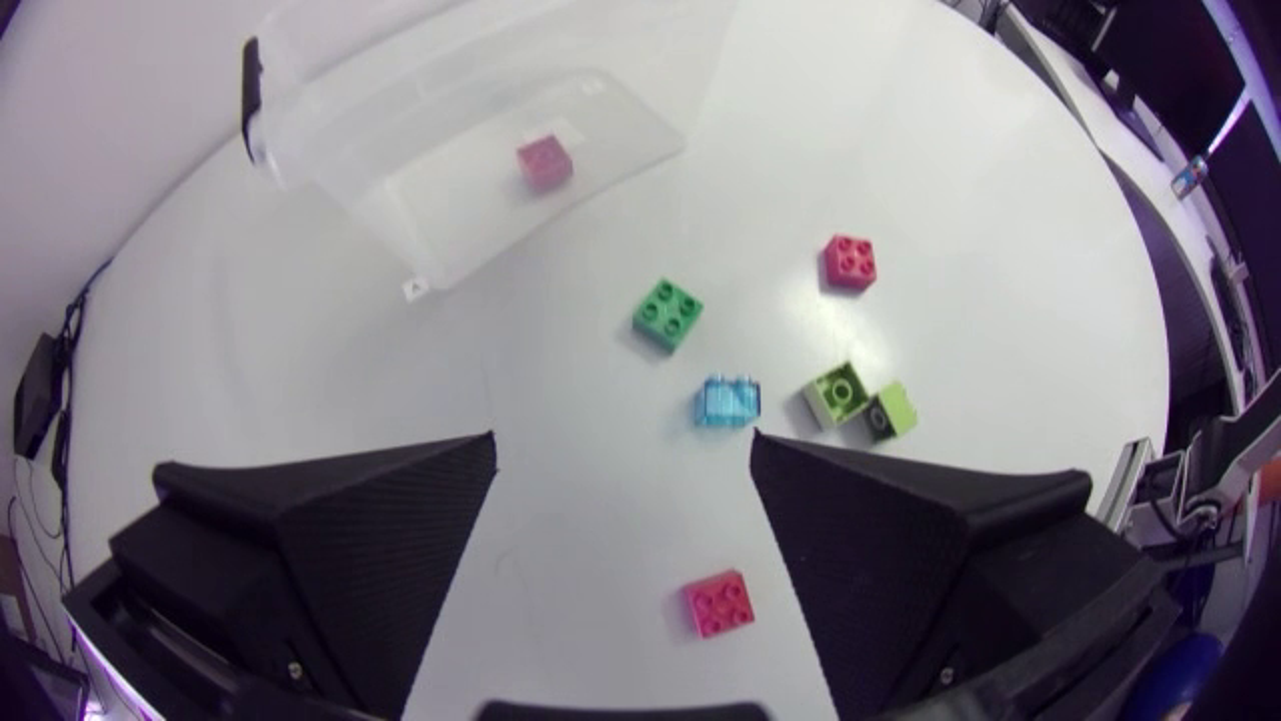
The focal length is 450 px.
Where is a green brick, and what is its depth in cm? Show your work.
Pixel: (671, 311)
Opposite edges: (649, 338), (684, 290)
Size in the image = √((684 − 649)² + (338 − 290)²) = 59 px
True size ≈ 3.7 cm
Depth = focal length × true size ÷ size in the image = 450 × 3.7 ÷ 59 = 28.2 cm
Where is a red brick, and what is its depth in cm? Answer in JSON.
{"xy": [715, 599], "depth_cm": 20.8}
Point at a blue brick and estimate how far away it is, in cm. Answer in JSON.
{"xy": [729, 401], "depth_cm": 23.9}
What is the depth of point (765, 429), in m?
0.263
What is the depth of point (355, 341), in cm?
28.3
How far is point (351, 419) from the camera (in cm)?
26.3
